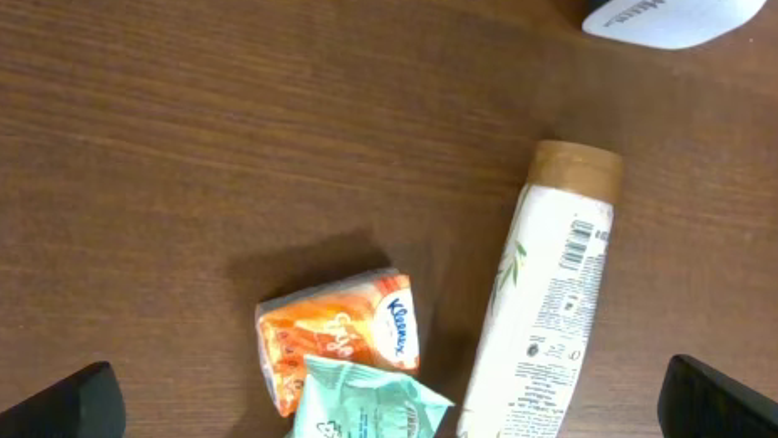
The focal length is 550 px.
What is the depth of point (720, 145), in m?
0.37
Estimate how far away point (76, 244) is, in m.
0.24
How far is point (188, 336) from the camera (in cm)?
25.9
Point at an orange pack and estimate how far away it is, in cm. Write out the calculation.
Location: (344, 321)
Endpoints: (262, 363), (413, 316)
Size in pixels = sqrt((413 - 262)^2 + (363 - 316)^2) = 158 px
Actual size: about 7.4 cm
Depth = focal length * actual size / size in pixels = 550 * 7.4 / 158 = 25.8 cm
